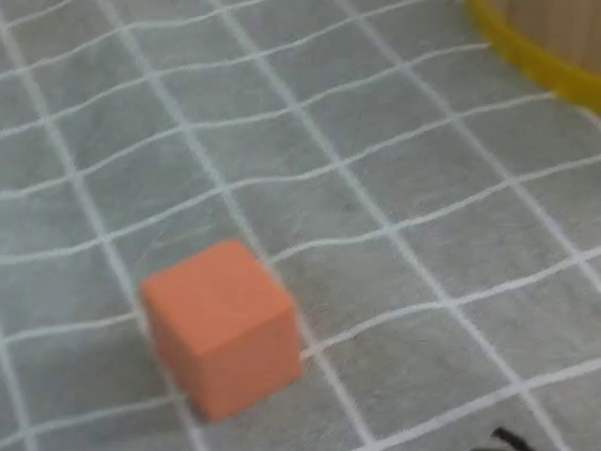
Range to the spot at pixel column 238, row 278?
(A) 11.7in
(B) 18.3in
A
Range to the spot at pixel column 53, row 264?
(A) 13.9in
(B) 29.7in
A
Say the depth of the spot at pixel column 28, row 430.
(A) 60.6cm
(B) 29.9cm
B
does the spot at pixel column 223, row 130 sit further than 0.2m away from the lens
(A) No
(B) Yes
B
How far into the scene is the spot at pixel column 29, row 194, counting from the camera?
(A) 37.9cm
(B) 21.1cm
A
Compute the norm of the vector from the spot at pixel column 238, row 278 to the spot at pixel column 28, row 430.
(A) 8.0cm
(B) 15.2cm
A
